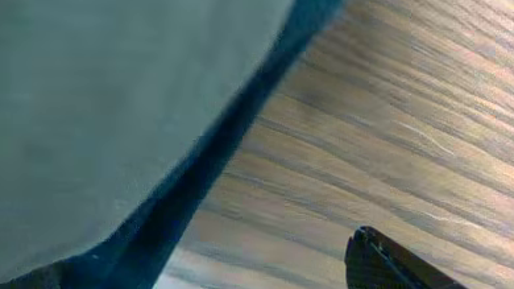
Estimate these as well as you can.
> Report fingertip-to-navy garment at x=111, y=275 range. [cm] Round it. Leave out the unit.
4
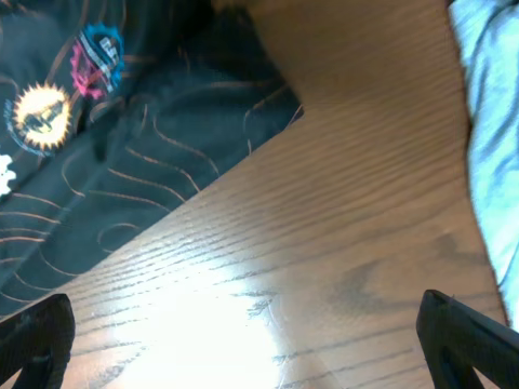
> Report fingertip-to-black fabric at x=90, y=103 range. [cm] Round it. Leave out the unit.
18
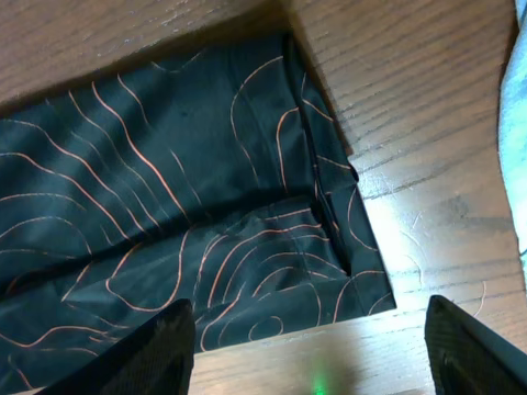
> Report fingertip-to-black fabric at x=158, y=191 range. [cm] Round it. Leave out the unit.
11
